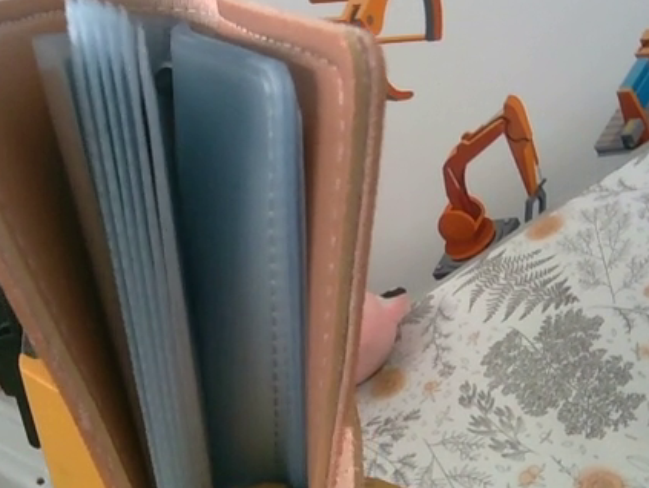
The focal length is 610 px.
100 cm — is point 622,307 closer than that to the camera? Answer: Yes.
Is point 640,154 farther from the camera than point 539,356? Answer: Yes.
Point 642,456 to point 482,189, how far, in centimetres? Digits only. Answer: 41.4
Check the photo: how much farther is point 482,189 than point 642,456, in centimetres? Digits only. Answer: 36.1
